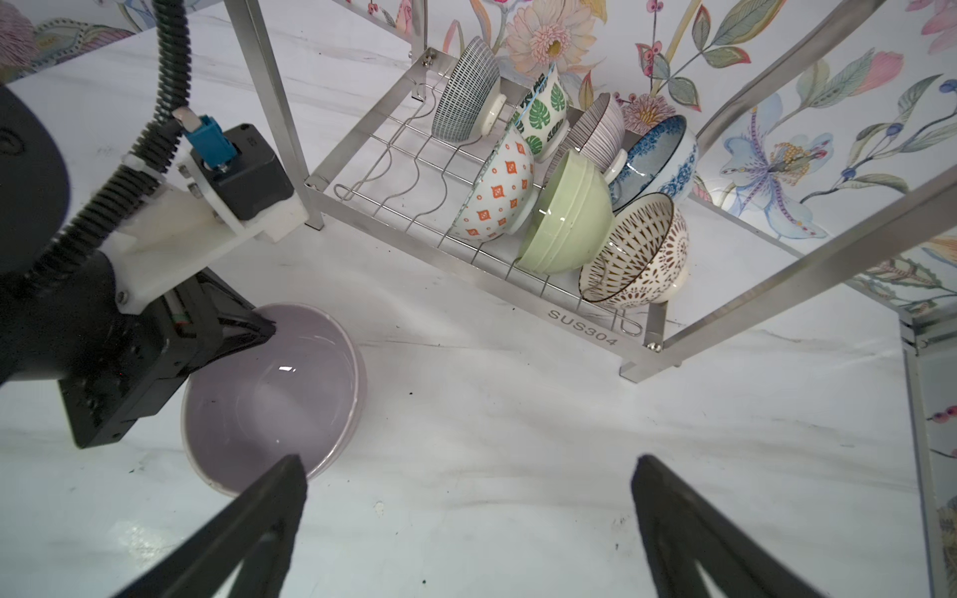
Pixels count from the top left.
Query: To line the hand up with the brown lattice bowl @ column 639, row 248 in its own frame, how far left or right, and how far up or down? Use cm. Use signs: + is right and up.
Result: (18.3, -3.7)
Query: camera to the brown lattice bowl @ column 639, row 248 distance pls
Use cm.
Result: 34.4
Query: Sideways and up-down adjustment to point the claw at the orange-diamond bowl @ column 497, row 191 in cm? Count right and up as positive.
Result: (3.1, 2.5)
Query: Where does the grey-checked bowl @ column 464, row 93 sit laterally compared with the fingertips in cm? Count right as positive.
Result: 0.3
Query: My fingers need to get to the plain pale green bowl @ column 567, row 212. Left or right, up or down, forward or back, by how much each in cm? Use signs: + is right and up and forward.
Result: (8.6, 1.3, 20.7)
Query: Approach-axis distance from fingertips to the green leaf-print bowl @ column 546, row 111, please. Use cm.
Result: 32.6
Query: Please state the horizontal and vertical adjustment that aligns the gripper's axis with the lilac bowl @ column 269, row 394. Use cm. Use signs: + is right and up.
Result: (-15.6, -10.9)
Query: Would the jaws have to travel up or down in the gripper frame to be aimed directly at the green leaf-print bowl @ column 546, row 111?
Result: up
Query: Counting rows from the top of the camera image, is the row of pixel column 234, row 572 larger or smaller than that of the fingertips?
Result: larger
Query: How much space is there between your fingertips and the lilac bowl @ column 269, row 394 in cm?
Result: 23.8
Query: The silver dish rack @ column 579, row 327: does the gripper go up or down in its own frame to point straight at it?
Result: down
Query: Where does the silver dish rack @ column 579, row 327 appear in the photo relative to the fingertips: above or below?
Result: above
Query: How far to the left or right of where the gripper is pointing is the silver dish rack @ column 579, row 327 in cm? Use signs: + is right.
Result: 10.8
